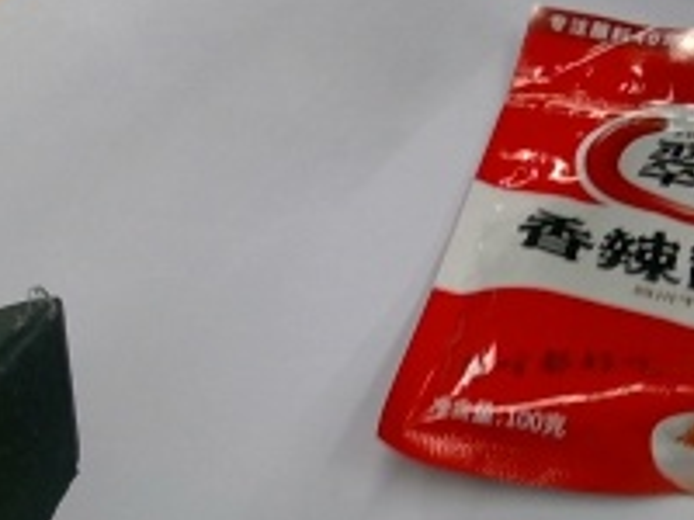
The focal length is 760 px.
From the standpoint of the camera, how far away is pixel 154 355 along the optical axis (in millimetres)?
252

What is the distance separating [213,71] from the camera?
0.355 meters

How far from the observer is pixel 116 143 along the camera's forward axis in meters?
0.327

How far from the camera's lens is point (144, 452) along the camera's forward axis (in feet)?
0.750

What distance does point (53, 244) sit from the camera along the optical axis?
290 mm

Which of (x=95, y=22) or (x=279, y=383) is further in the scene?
(x=95, y=22)

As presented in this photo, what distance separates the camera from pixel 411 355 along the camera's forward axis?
231 millimetres

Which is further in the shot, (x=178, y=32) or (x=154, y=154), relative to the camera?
(x=178, y=32)

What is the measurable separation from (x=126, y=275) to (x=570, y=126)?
0.603 feet

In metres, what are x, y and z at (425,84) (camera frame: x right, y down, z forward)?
(0.034, -0.077, 0.336)

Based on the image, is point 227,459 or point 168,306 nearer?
point 227,459

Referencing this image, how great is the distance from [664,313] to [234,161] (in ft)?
0.575

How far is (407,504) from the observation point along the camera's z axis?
21.2 centimetres

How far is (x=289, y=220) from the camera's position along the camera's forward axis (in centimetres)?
28.9

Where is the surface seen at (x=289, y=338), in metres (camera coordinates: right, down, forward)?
(-0.019, 0.026, 0.252)

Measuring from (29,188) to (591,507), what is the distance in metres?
0.247

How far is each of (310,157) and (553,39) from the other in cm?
11.8

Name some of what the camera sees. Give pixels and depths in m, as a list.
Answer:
- red seasoning packet (688, 268): 0.251 m
